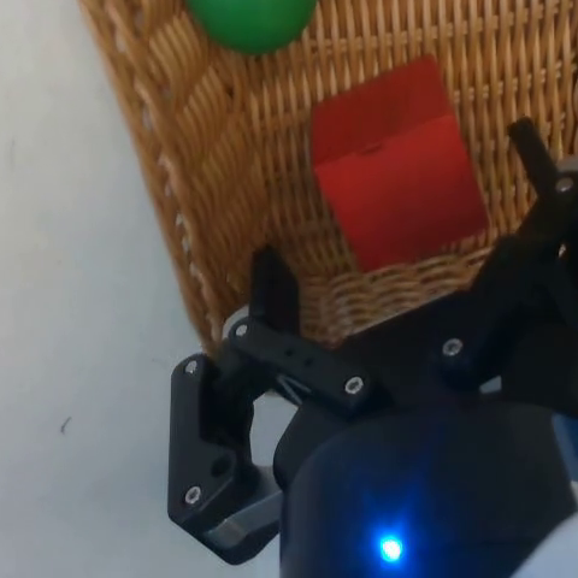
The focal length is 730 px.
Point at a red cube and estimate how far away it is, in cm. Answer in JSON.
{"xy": [397, 164], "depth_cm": 24.2}
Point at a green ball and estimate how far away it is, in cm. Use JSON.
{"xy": [252, 18], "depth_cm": 22.8}
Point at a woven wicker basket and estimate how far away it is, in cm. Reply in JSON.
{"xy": [171, 205], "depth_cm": 25.9}
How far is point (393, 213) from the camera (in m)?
0.255
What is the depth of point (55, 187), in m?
0.324
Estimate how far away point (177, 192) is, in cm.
25.5
